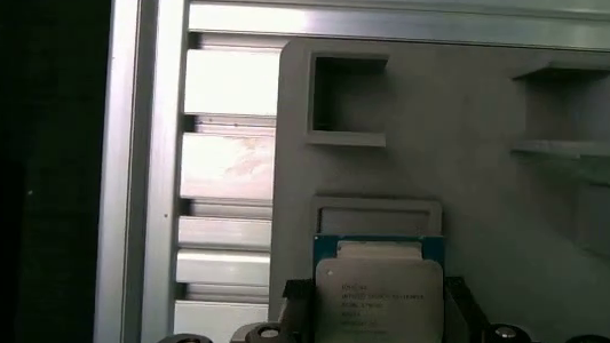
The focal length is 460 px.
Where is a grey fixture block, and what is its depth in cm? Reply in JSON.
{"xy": [576, 101], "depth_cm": 20.2}
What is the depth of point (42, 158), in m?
1.041
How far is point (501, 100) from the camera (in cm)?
21.1
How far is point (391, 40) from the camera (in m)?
0.219
